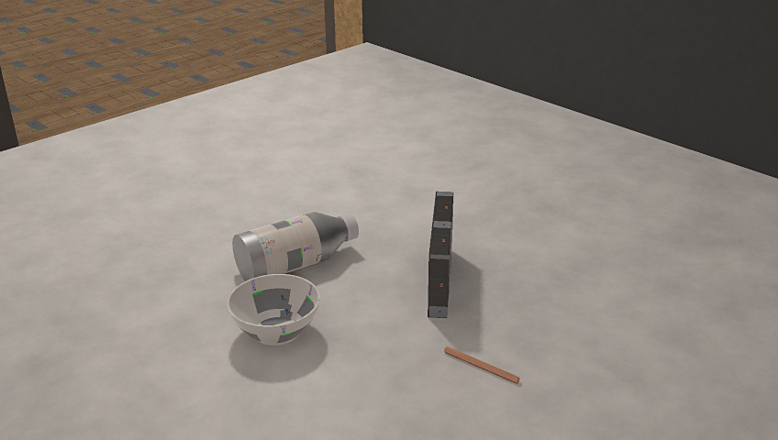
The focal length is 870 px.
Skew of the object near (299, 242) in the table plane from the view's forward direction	58 degrees
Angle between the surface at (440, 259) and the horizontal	89 degrees
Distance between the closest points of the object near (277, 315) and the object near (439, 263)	108 mm
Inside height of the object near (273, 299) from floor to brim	37 mm
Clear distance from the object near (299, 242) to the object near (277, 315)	31 mm
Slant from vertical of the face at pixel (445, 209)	90 degrees
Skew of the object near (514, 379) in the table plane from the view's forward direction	54 degrees
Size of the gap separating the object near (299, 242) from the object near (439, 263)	85 mm
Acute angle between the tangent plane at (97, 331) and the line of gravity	90 degrees
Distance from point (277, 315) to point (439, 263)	173 mm
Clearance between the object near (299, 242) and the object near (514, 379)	190 mm
